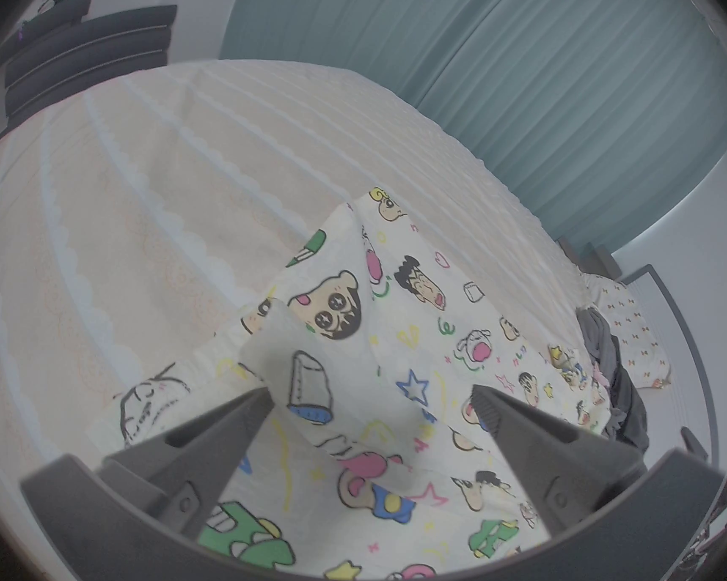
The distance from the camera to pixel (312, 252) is 5.9 inches.
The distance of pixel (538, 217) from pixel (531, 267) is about 44.1 inches.
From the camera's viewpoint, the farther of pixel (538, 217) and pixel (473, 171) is pixel (538, 217).
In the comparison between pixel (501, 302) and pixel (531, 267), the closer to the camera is pixel (501, 302).
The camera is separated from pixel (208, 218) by 5.5 inches.
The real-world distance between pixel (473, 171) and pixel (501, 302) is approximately 22.9 inches.
